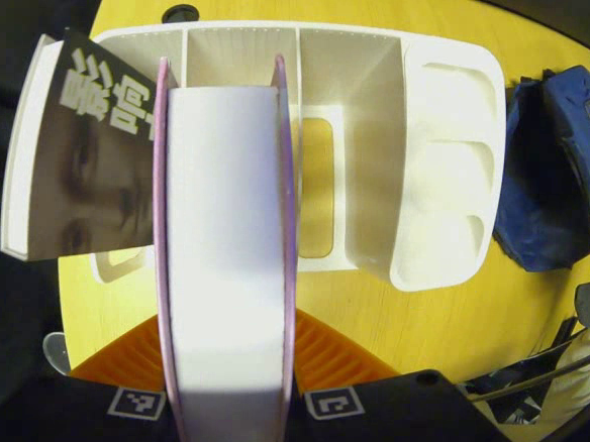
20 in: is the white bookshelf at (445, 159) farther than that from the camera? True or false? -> false
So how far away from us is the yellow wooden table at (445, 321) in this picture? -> around 17.3 in
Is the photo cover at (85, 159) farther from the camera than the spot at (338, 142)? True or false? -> false
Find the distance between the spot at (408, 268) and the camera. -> around 10.3 in
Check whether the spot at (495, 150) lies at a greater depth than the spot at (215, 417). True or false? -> true
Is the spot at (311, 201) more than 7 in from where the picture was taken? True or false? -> true
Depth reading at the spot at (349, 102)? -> around 14.1 in
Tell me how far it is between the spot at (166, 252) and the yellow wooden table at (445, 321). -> around 18.8 in
